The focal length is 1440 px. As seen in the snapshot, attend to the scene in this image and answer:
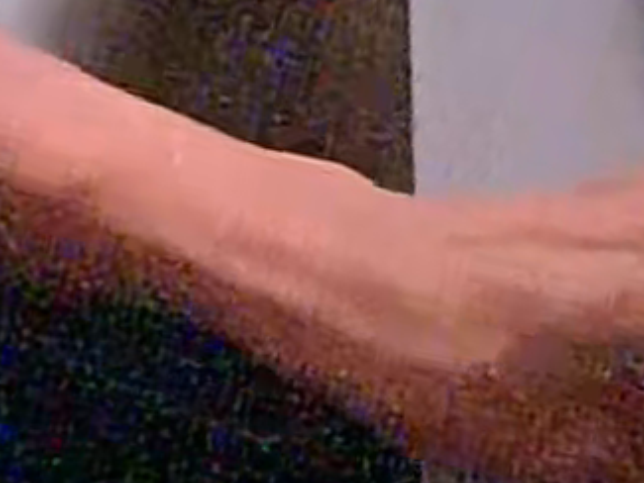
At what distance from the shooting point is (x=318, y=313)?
0.914ft

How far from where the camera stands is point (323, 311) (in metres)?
0.278

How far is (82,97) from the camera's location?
315 millimetres

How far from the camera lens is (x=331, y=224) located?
0.288 metres

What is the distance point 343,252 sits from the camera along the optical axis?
280 millimetres

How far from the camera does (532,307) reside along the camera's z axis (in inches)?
10.48

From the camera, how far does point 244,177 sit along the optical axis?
0.300 metres

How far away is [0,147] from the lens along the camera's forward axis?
0.999 feet

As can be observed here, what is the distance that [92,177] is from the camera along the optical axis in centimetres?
29.8
